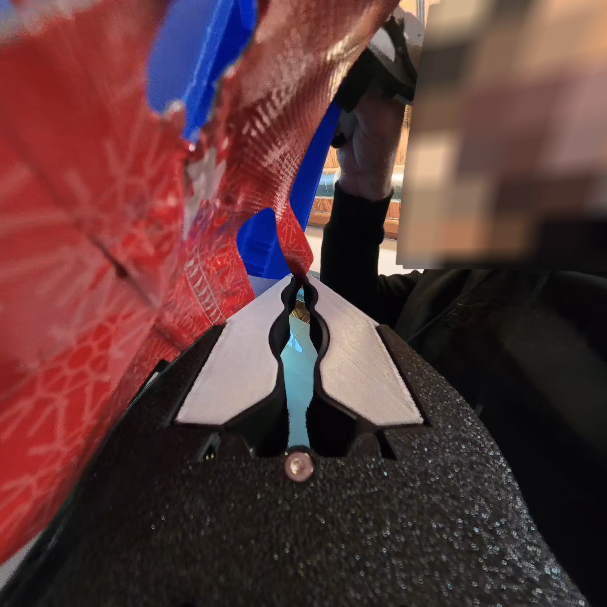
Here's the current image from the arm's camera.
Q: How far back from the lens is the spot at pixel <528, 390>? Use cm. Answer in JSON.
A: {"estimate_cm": 23.5}
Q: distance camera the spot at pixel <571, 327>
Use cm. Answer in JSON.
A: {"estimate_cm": 24.2}
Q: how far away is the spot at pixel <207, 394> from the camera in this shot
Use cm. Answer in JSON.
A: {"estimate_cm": 7.0}
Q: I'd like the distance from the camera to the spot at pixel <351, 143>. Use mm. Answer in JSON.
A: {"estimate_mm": 287}
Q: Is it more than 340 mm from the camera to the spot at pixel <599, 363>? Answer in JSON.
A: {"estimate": false}
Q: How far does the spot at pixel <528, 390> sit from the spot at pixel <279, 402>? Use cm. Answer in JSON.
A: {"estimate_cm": 27.5}
